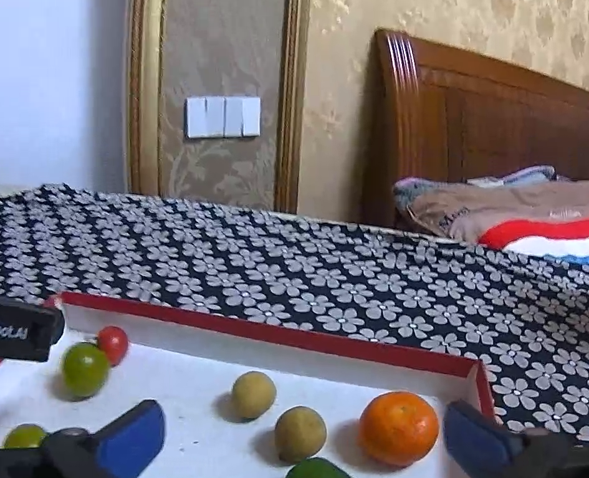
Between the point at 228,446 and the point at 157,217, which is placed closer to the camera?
the point at 228,446

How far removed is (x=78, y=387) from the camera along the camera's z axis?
26.3cm

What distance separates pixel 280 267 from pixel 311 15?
2.788 feet

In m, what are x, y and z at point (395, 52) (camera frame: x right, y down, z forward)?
(0.264, -0.504, 1.155)

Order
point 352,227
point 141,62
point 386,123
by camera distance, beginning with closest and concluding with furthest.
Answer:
1. point 352,227
2. point 141,62
3. point 386,123

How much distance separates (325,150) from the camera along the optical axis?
122.6 cm

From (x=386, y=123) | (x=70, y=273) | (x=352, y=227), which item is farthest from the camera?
(x=386, y=123)

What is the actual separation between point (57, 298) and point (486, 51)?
1504mm

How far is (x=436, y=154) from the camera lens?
4.084ft

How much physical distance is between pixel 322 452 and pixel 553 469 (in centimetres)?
19.7

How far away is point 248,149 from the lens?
1.09 metres

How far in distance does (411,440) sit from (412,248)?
1.122 feet

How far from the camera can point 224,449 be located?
243 mm

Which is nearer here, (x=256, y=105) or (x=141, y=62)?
(x=141, y=62)

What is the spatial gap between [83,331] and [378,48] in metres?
1.11

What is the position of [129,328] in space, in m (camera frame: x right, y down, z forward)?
(-0.123, 0.065, 0.326)

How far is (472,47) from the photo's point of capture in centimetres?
135.2

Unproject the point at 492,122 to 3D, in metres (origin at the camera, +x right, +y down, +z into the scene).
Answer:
(0.618, -0.381, 1.344)

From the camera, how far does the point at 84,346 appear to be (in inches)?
10.86

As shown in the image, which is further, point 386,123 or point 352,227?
point 386,123

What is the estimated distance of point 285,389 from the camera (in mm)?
293

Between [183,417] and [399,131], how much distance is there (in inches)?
40.84

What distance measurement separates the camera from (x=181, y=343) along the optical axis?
0.32 m
